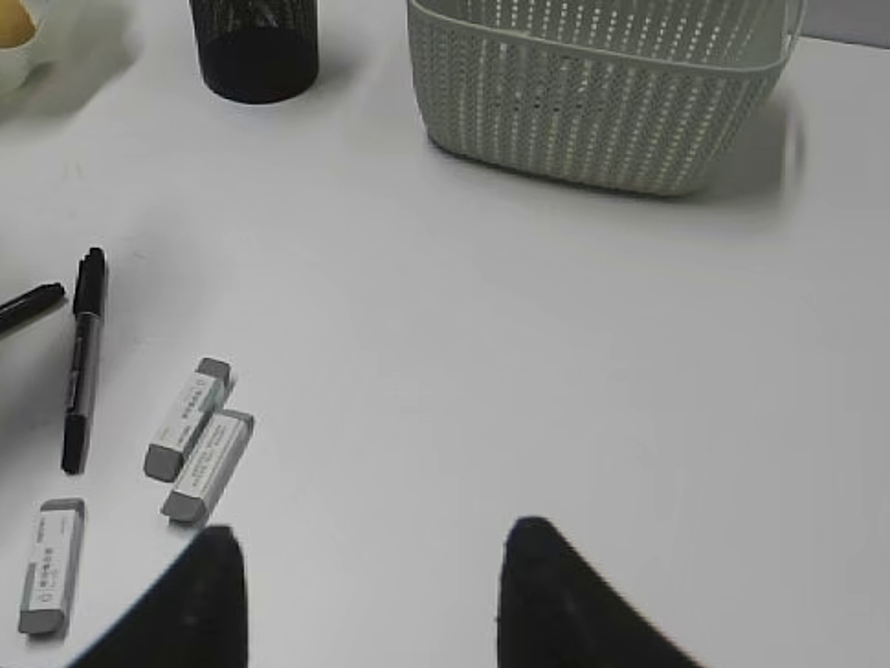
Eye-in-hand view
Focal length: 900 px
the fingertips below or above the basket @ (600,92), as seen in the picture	below
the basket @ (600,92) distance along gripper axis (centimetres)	36
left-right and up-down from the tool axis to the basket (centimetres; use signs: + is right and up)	(12, 3)
